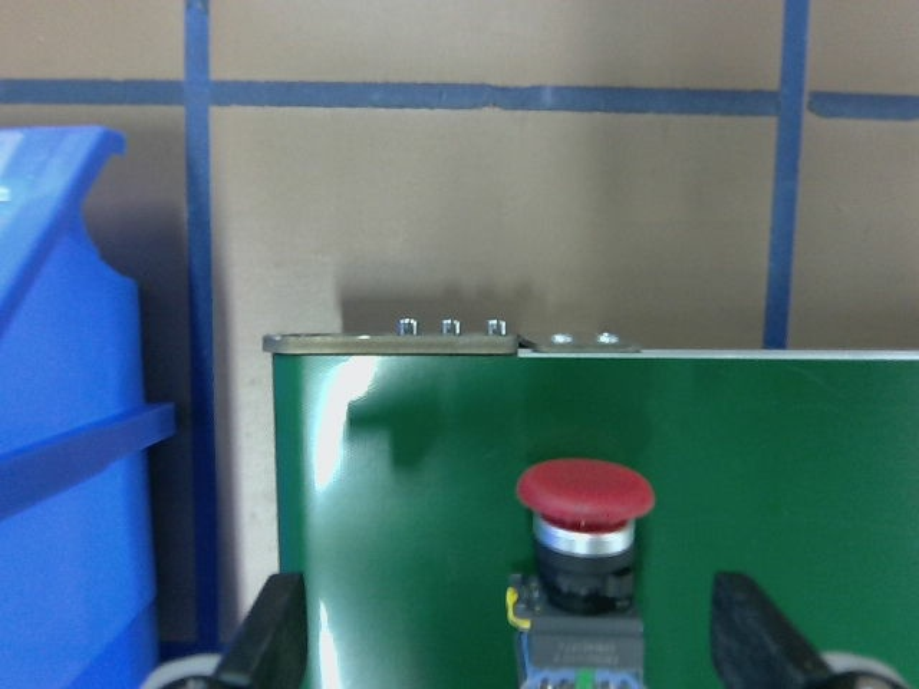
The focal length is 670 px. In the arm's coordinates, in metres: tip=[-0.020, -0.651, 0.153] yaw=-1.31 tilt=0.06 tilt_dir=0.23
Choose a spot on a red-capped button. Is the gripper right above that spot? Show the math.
Red-capped button: pixel (589, 495)
Going straight down, the gripper lands at: (503, 515)
Offset right in the image: about 0.027 m
Offset up in the image: about 0.007 m
Image right, in the arm's axes = (cos(yaw), sin(yaw)) = (cos(-1.31), sin(-1.31)) = (0.258, -0.966)
Image up, in the arm's axes = (-sin(yaw), cos(yaw)) = (0.966, 0.258)
Move = offset right * image right + offset up * image up = 0.027 * (0.258, -0.966) + 0.007 * (0.966, 0.258) = (0.014, -0.024) m
Target = tip + move = (-0.020, -0.651) + (0.014, -0.024) = (-0.006, -0.675) m
Length of the move = sqrt(0.014^2 + (-0.024)^2) = 0.028 m
Lined up (within 0.02 m)? 0.028 >= 0.02, so no
